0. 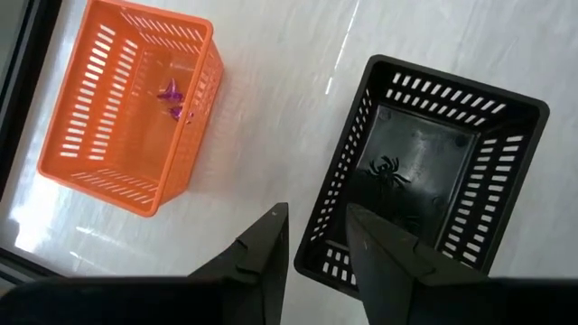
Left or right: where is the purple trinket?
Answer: Left.
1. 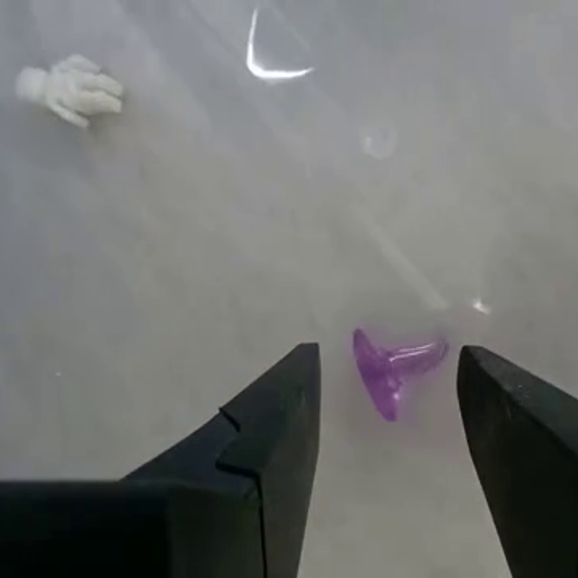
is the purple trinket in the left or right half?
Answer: Right.
